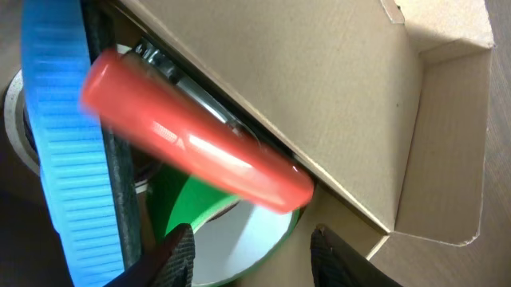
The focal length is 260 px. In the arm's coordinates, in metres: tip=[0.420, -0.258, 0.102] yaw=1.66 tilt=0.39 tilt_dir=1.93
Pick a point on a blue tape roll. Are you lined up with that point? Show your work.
Blue tape roll: at (56, 60)
Spot straight below the gripper: (230, 194)
Error right in the picture ~ -0.055 m
Error up in the picture ~ 0.061 m
Picture right, in the arm's axes = (cos(yaw), sin(yaw)) = (cos(1.66), sin(1.66)) = (-0.089, 0.996)
Picture up, in the arm's axes = (-sin(yaw), cos(yaw)) = (-0.996, -0.089)
Move = error right * picture right + error up * picture up = -0.055 * (-0.089, 0.996) + 0.061 * (-0.996, -0.089) = (-0.056, -0.060) m
Goal = tip + move = (0.420, -0.258) + (-0.056, -0.060) = (0.364, -0.318) m
Distance to move = sqrt((-0.056)**2 + (-0.060)**2) = 0.082 m
Lined up (within 0.02 m)? 0.082 >= 0.02, so no
